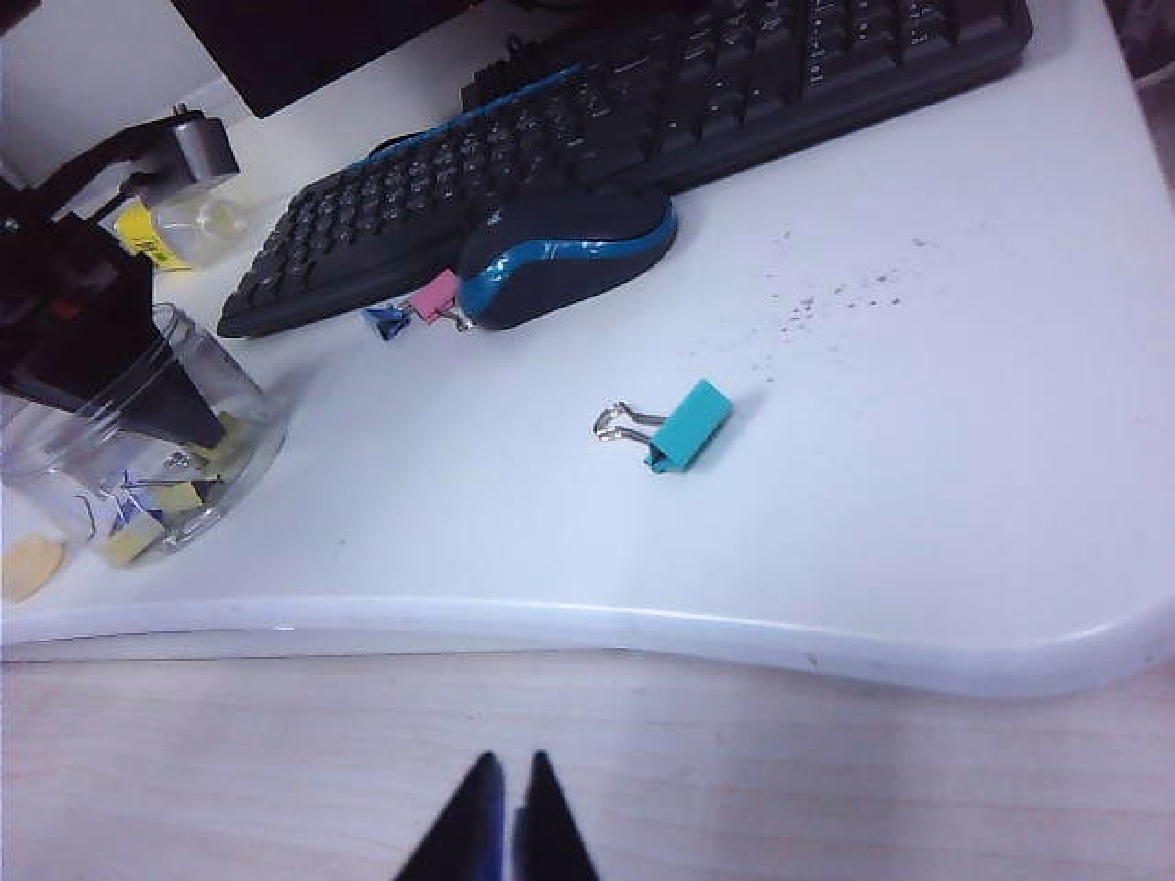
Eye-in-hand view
Prompt: To bring the jar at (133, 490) to the pink clip at (434, 298), should the robot move it toward the left or the right side of the image?
Response: right

Prompt: In this photo, with respect to the jar, does the teal clip at (704, 412) appear left or right?
Response: right

Prompt: Would getting the teal clip at (704, 412) to the jar involve moving it closer to the camera or farther from the camera?
Response: farther

Prompt: Which way must the mouse move to reach the jar, left or right?
Response: left

Prompt: depth check: moving the keyboard at (707, 90) to the teal clip at (704, 412), does it go closer to the camera or farther from it?
Response: closer

Prompt: If the mouse is your reference, is the jar up or down in this image?
Response: down

